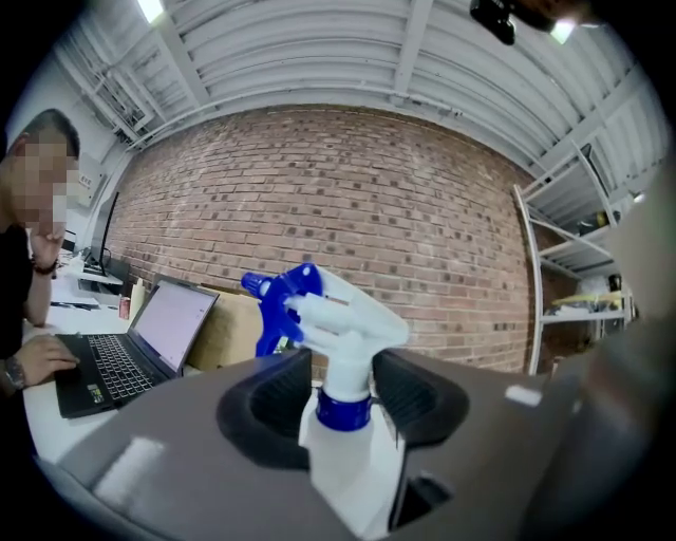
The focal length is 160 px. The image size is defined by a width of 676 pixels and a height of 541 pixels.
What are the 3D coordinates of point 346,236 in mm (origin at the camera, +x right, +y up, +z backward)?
(32, 147, -683)

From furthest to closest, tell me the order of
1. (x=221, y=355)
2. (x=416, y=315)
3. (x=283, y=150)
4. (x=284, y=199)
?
(x=283, y=150), (x=284, y=199), (x=416, y=315), (x=221, y=355)

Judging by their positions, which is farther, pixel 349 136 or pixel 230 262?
pixel 349 136

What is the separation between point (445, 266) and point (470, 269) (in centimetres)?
16.3

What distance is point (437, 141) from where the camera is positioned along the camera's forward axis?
2.809 feet

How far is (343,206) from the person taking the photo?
0.713 metres

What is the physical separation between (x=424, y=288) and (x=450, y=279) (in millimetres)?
155

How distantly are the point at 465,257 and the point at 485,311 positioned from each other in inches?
11.75

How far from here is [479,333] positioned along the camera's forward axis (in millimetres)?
609

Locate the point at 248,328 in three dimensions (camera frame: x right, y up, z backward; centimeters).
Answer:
(-24.5, -15.7, -38.2)

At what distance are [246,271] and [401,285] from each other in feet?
2.204

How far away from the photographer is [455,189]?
2.508 ft

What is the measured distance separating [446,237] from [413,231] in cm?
18.4

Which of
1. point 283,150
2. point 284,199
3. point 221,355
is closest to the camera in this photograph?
point 221,355

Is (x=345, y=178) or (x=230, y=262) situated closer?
(x=230, y=262)

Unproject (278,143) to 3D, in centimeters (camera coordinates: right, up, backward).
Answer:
(-38.2, 79.2, -80.5)

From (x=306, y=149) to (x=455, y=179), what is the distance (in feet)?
3.022

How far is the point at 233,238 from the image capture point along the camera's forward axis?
0.673m

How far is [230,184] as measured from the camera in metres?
0.740

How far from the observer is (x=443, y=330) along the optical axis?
2.005ft

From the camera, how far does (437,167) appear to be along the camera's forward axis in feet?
2.605

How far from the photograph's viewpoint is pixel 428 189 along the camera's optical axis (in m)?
0.753

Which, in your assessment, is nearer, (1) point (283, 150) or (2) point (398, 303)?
(2) point (398, 303)
